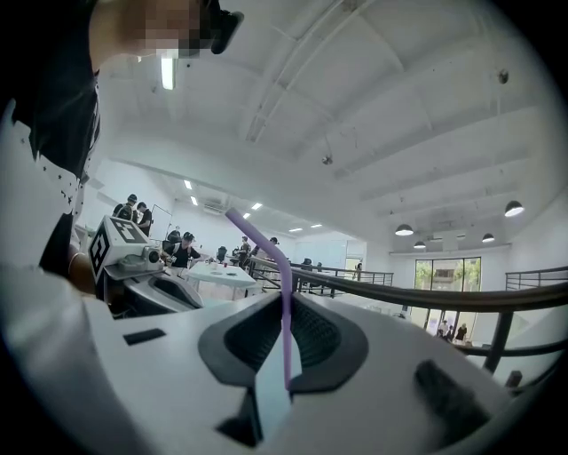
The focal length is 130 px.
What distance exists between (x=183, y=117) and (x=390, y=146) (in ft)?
15.89

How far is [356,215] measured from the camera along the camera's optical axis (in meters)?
4.51

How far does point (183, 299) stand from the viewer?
0.14 m

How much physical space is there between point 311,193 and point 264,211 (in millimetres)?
2819

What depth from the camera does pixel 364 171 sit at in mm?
3429

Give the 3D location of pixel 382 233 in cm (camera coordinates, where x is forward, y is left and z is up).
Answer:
(542.1, -446.3, -27.2)

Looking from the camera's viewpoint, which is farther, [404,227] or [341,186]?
[341,186]

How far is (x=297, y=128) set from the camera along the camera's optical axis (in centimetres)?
254.2

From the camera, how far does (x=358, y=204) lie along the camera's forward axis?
4.61 meters

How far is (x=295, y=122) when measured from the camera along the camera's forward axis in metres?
2.39

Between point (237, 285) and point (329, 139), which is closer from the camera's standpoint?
point (237, 285)

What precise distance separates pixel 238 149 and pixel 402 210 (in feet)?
20.09

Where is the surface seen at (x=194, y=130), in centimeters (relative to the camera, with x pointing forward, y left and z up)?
(230.8, 202.7, 218.6)

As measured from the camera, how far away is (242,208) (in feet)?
19.48

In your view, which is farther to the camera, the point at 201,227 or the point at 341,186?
the point at 201,227

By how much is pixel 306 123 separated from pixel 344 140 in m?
1.00

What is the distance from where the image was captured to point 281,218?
5961 mm
